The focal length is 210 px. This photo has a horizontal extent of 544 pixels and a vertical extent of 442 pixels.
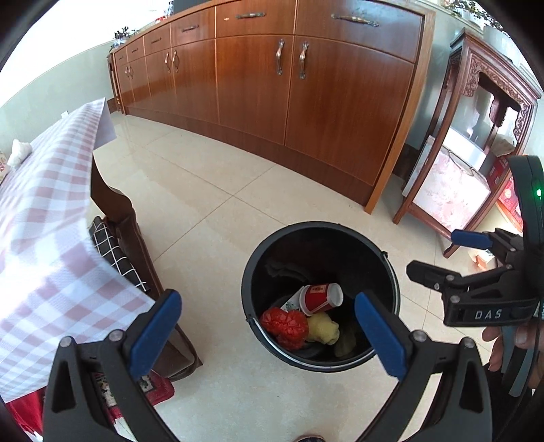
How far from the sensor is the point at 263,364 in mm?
401

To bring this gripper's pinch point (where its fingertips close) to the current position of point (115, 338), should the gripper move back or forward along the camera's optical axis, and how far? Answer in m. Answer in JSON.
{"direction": "back", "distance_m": 0.072}

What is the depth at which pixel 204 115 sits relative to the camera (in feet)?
3.057

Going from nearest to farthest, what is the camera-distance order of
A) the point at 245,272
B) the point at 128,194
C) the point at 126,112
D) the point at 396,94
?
the point at 245,272
the point at 396,94
the point at 128,194
the point at 126,112

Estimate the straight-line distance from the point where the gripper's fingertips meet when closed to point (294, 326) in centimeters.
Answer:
29.8

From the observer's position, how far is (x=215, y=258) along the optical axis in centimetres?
57.5

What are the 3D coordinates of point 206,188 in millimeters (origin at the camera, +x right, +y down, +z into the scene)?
(-226, -164, 763)

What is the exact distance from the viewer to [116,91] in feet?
4.895

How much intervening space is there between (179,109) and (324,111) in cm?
90.4

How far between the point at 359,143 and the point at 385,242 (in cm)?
34.4

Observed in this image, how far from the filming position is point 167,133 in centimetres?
111.2

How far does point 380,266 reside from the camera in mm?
312

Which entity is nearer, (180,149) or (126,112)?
(180,149)

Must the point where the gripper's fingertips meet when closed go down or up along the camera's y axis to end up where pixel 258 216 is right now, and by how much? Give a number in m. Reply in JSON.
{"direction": "up", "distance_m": 0.085}

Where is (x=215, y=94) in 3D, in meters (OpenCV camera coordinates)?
(-0.233, -0.638, 0.793)

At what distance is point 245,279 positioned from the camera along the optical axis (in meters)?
0.279

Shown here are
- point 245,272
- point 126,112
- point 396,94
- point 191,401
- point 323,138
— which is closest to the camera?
point 245,272

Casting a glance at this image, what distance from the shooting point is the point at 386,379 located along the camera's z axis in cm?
35.8

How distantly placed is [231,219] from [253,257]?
389 mm

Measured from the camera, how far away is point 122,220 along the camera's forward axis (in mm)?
519

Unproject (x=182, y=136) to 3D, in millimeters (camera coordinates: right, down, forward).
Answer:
(-494, -567, 1071)

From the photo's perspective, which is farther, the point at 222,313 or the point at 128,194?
the point at 128,194

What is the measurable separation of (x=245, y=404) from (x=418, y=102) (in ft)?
2.821

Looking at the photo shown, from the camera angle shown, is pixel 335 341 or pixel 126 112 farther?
pixel 126 112

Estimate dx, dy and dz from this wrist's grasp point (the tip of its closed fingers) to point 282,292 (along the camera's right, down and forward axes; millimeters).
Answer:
(39, 111, 353)

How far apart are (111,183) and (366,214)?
1.153 metres

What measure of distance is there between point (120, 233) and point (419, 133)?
4.137 ft
